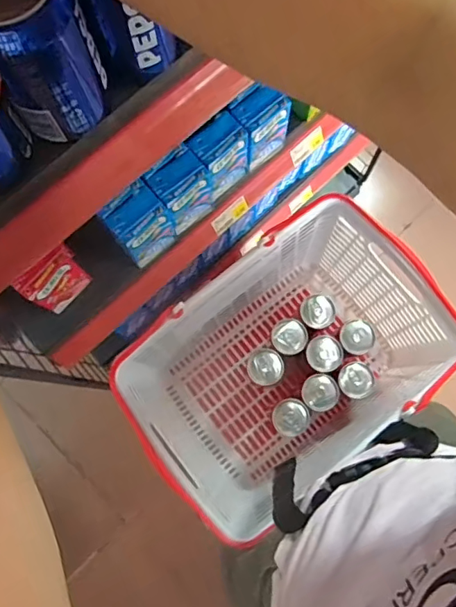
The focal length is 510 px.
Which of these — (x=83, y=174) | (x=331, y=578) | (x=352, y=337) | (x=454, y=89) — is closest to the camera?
(x=454, y=89)

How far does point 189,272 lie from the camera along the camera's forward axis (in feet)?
3.168

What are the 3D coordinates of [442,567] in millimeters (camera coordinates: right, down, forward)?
(101, 124, 239)

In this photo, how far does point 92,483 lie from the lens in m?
1.346

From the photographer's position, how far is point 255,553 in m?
0.571

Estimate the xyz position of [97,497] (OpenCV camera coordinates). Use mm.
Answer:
(-343, 512, 1340)

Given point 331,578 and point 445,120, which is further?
point 331,578

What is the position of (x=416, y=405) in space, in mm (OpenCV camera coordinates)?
(245, 133, 661)

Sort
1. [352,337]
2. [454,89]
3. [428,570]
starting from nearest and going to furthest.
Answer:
[454,89], [428,570], [352,337]

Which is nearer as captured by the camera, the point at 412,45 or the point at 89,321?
the point at 412,45

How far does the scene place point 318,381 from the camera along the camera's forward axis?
75.9 centimetres

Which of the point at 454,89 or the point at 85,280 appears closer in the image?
the point at 454,89

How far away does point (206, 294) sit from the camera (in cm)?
72.3

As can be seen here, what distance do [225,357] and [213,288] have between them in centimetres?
22.5

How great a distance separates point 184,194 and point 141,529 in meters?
1.072

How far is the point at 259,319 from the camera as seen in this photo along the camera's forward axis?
925mm

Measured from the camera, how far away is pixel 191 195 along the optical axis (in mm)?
610

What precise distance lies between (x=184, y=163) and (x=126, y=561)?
1126 millimetres

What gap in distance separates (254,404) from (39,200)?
2.023ft

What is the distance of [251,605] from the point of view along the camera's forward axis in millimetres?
551

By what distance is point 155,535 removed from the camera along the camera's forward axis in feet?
4.471

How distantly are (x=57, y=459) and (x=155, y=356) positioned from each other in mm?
713

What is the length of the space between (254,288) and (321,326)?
0.146m
